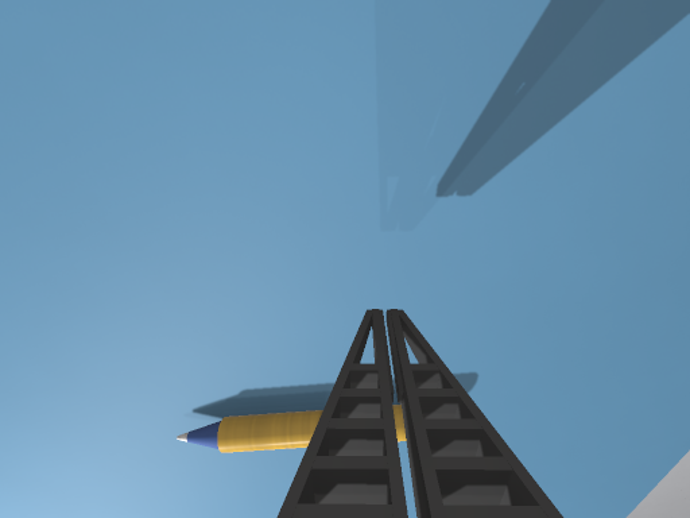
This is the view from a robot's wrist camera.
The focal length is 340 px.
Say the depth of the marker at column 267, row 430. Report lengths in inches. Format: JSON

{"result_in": 6}

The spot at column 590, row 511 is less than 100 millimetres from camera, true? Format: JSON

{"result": false}

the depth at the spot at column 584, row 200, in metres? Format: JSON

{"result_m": 0.11}

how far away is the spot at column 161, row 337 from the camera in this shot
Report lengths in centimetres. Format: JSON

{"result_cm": 14}

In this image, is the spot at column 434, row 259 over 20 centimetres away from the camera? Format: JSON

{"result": false}

